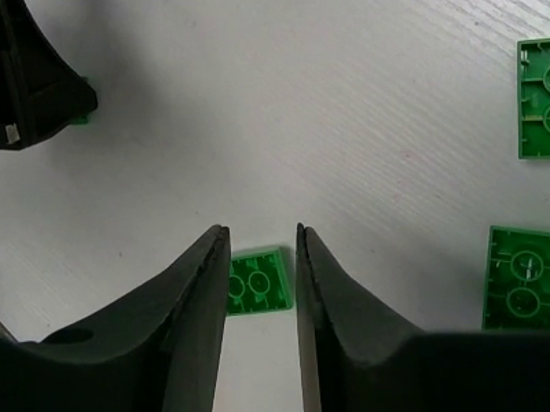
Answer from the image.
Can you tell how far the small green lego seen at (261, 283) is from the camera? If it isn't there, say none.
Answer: 291 mm
